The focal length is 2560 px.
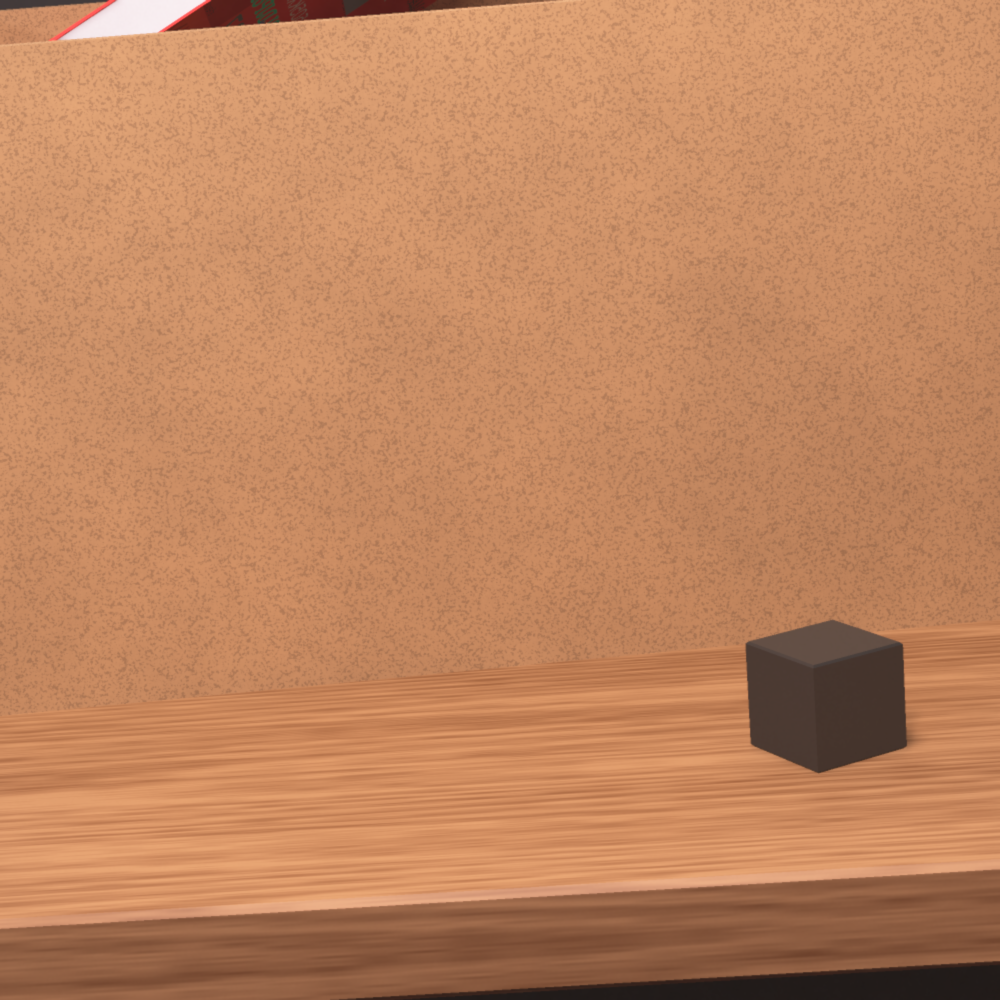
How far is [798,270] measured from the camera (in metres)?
0.847

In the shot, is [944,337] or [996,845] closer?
[996,845]

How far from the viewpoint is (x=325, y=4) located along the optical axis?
3.245 feet

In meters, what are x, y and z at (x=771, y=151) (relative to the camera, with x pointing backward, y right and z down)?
(-0.837, 0.089, -0.114)

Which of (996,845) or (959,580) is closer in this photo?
(996,845)

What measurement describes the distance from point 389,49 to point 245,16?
0.465ft

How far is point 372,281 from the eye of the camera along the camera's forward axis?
0.836 meters

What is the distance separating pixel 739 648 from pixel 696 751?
10.3cm

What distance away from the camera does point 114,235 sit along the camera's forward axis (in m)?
0.825

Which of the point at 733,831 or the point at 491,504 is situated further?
the point at 491,504

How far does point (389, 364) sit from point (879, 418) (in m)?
0.166

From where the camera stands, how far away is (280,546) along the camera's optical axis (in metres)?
0.854

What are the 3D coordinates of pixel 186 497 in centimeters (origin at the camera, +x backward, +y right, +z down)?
(-84.7, -10.4, -0.1)

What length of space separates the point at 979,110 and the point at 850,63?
1.82 inches

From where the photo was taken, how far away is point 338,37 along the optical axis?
817 mm

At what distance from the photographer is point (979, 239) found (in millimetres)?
850

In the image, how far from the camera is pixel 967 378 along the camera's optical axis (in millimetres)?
861
